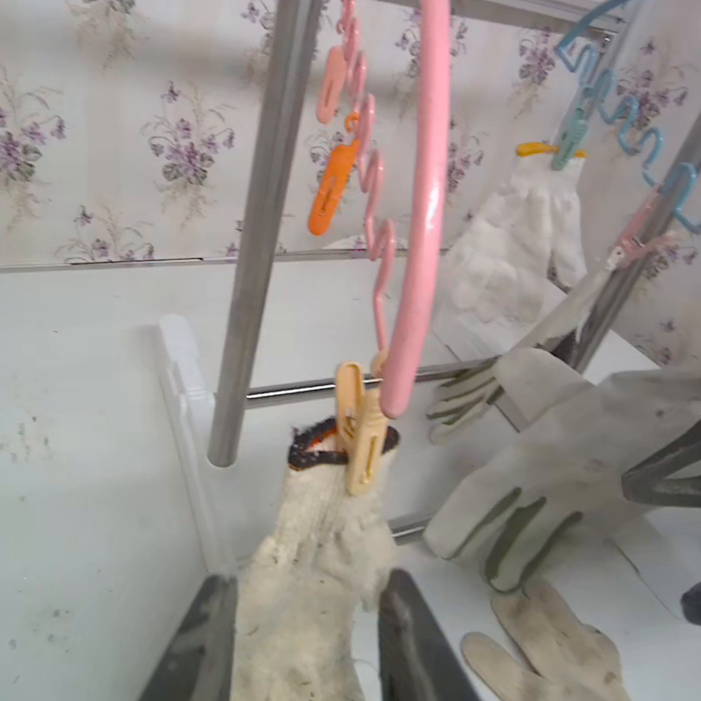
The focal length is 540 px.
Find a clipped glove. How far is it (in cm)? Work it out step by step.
Position in the image: (493, 275)
Edges: (475, 315), (579, 176)
Span in pixels = √((579 − 475)² + (315 − 176)²) = 174 px
Real span ≈ 18.8 cm
Depth = focal length × real span / span in pixels = 540 × 18.8 / 174 = 58.3 cm
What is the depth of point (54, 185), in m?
0.654
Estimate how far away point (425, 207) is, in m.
0.183
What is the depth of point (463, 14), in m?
0.781
